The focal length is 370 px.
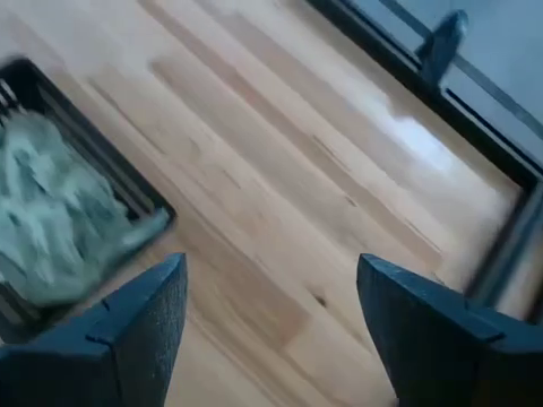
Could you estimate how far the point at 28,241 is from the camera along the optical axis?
0.21 m

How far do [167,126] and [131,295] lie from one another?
24.7 centimetres

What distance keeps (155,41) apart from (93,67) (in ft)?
0.20

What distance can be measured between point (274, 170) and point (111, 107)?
144mm

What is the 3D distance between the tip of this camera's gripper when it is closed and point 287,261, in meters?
0.18

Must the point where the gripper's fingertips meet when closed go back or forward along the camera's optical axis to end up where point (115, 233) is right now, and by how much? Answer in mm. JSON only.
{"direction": "forward", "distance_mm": 134}

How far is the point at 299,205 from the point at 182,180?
0.321ft

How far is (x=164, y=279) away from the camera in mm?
84

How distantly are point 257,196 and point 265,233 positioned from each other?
0.03 m

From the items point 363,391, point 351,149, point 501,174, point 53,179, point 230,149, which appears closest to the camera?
point 53,179

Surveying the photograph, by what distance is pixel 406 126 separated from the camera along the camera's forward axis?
36.8 cm

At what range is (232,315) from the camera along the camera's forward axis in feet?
0.87

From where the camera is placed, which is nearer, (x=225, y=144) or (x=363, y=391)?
(x=363, y=391)

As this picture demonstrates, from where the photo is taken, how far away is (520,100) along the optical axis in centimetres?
169.9

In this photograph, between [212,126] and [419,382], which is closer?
[419,382]

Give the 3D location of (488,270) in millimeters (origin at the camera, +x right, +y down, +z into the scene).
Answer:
(183, 57, 324)

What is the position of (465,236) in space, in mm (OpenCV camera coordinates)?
(174, 30, 344)

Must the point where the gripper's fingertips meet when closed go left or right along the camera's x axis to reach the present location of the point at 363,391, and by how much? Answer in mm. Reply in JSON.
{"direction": "right", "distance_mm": 65}

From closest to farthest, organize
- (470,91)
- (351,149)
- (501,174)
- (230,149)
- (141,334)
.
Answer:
(141,334), (230,149), (351,149), (501,174), (470,91)

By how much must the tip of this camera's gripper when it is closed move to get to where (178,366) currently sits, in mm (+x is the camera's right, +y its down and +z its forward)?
(-66, 93, 135)

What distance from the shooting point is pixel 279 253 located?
11.46 inches

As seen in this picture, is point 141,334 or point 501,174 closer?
point 141,334

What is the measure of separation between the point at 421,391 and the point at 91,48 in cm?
34.2

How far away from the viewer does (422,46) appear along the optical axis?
1.293 feet

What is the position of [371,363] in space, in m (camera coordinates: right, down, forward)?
(0.075, 0.121, 0.282)

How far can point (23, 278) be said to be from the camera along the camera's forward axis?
21.4 centimetres

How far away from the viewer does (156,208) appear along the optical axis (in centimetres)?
22.9
